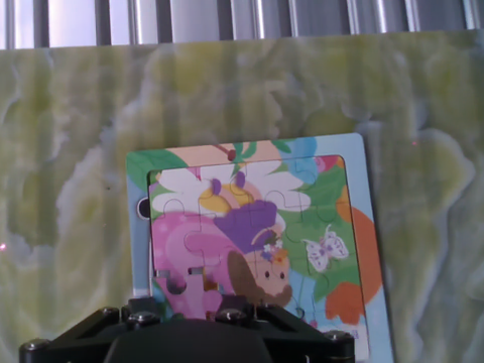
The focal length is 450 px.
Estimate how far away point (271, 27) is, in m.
0.30
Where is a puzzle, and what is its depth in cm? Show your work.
Pixel: (258, 237)
Opposite edges: (135, 266), (376, 247)
Span in pixels = sqrt((376 - 135)**2 + (266 - 247)**2) = 242 px
Real span ~ 14.4 cm
Depth = focal length * real span / span in pixels = 450 * 14.4 / 242 = 26.8 cm
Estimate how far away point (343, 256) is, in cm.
27.1
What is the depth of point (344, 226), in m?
0.27
